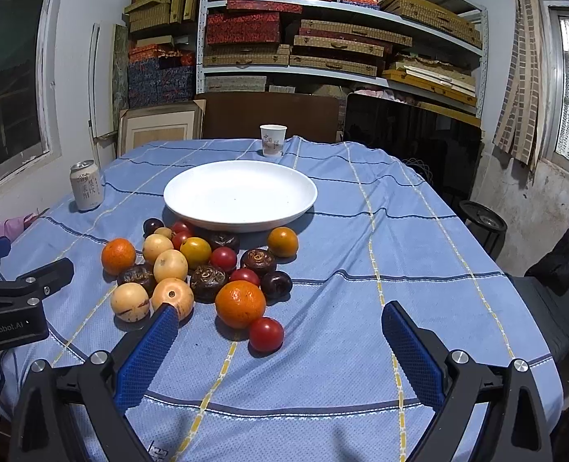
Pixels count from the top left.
How far is the point at (338, 75) to the point at (436, 398), in meters? Estimated: 1.61 m.
How far is the point at (352, 127) to the point at (157, 232), in meters? Estimated: 1.33 m.
How far is the point at (303, 62) to the point at (142, 39), in meters? Estimated: 1.19 m.
Which of these is closer to the viewer: the point at (157, 232) or the point at (303, 62)? Looks like the point at (157, 232).
Checking: how far is the point at (338, 75) from my camera right now, in meters? Looks like 1.29 m.
